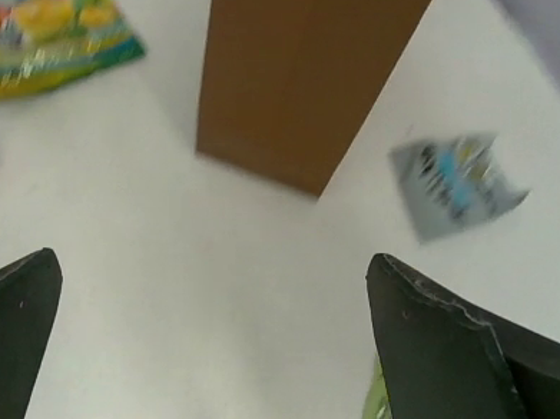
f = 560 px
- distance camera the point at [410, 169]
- 491 mm.
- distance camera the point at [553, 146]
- 539 mm.
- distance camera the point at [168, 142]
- 468 mm.
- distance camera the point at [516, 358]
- 83 mm.
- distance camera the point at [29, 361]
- 124 mm.
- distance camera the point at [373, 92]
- 336 mm.
